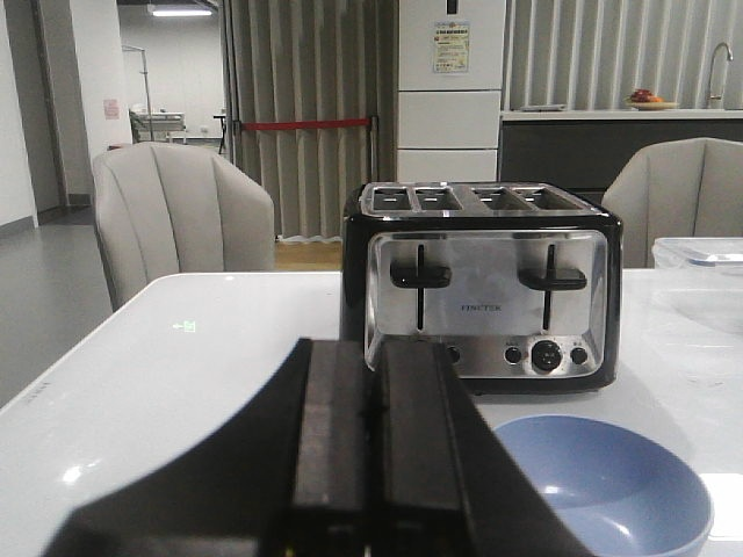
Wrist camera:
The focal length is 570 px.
* **width of the toaster at [502, 272] in scene:** 0.247 m
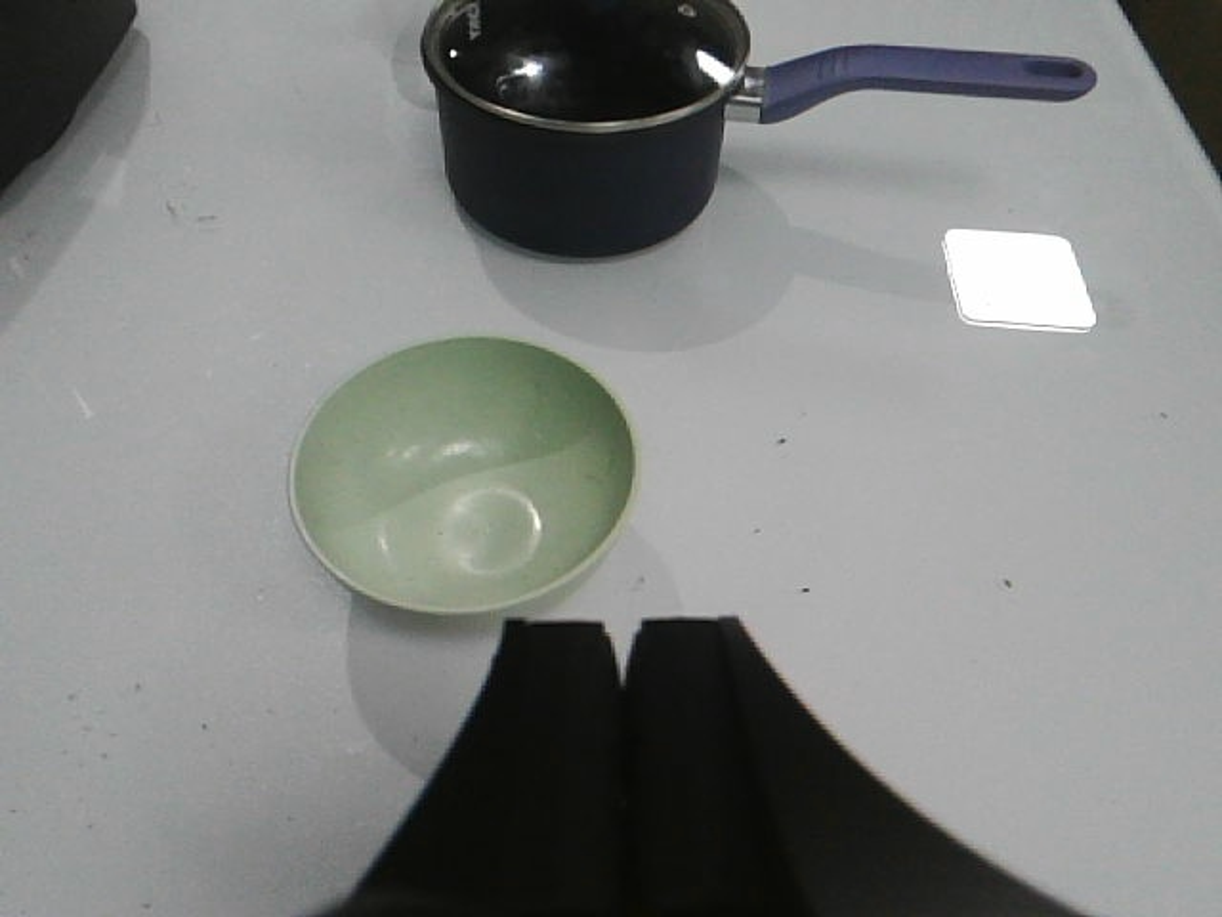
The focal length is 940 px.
* **width of the green bowl at [464, 472] in scene:** 0.135 m
